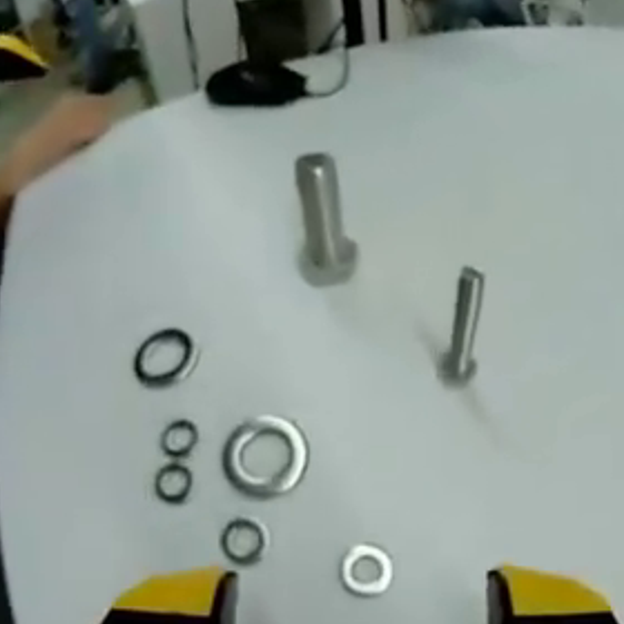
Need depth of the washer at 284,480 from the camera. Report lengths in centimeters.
About 18.5 cm.
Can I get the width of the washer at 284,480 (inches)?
About 1.4 in.
